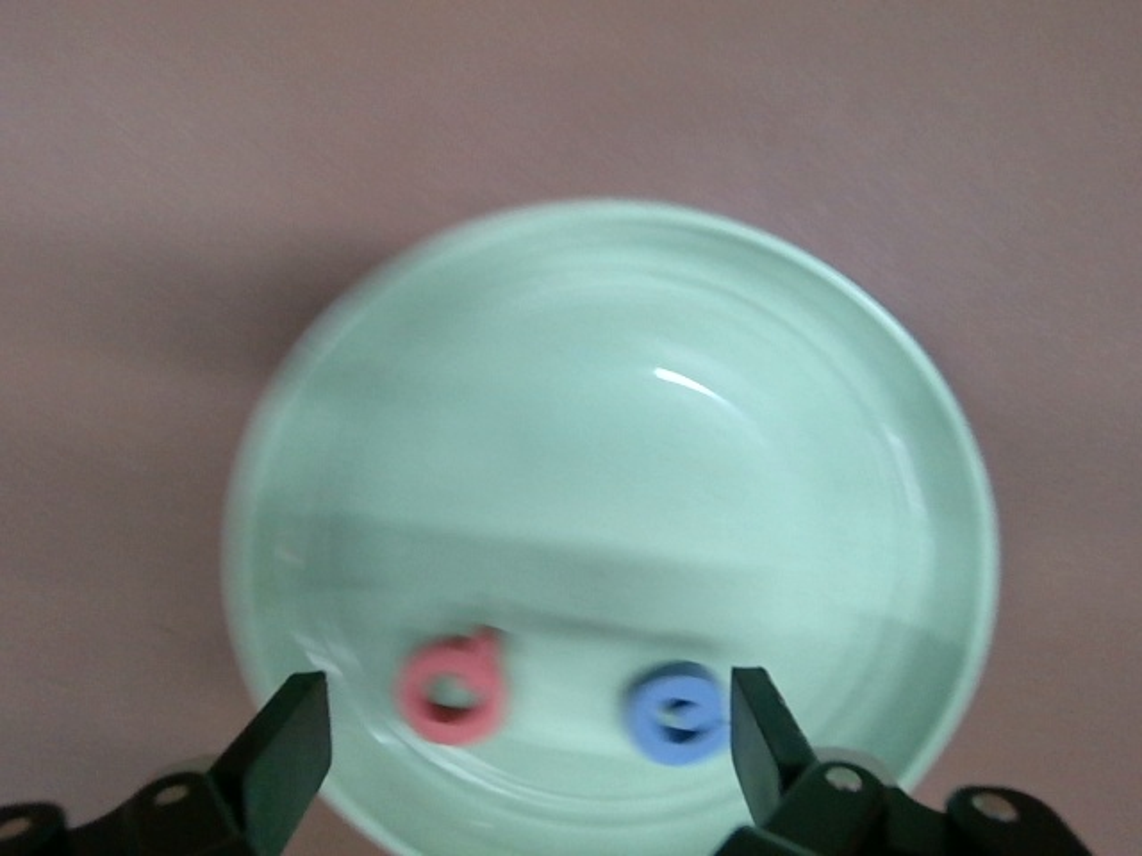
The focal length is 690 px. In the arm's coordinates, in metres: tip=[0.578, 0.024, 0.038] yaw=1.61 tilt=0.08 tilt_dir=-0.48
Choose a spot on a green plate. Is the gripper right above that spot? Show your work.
Green plate: pixel (607, 357)
Where the gripper would land: (542, 608)
Offset right in the picture ≈ 0.020 m
Offset up in the picture ≈ 0.073 m
Picture right, in the arm's axes = (cos(yaw), sin(yaw)) = (cos(1.61), sin(1.61)) = (-0.039, 0.999)
Picture up, in the arm's axes = (-sin(yaw), cos(yaw)) = (-0.999, -0.039)
Move = offset right · picture right + offset up · picture up = 0.020 · (-0.039, 0.999) + 0.073 · (-0.999, -0.039) = (-0.074, 0.017) m
Target = tip + move = (0.578, 0.024) + (-0.074, 0.017) = (0.504, 0.041) m
Distance to move = √((-0.074)² + 0.017²) = 0.076 m
Lined up (within 0.02 m)? 0.076 ≥ 0.02, so no
